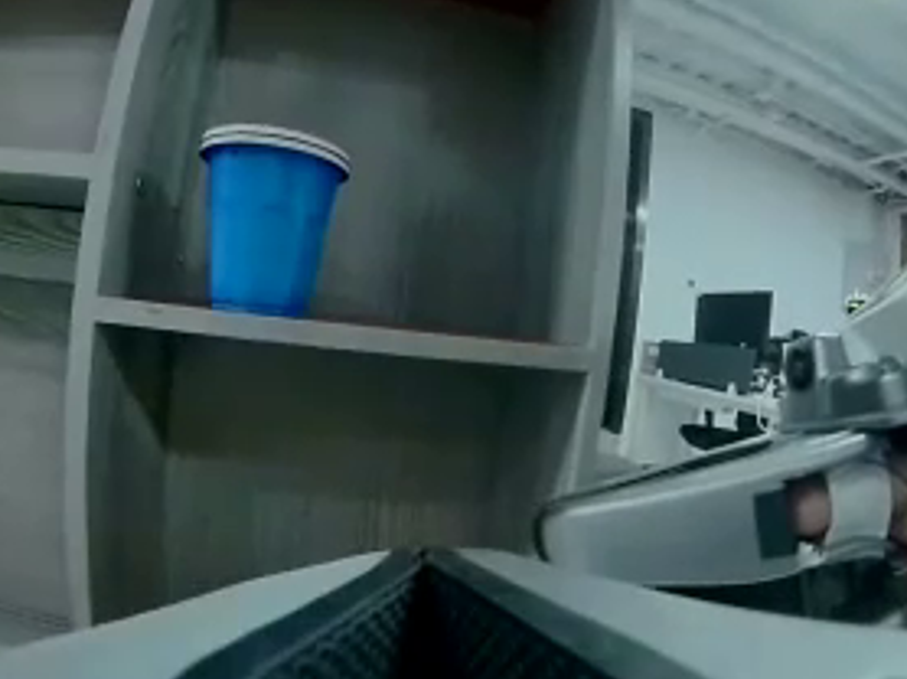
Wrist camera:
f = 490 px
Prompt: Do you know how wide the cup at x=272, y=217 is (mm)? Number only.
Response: 57

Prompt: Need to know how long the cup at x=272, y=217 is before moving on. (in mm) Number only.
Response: 85

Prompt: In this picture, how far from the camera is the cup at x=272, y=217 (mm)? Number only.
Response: 218

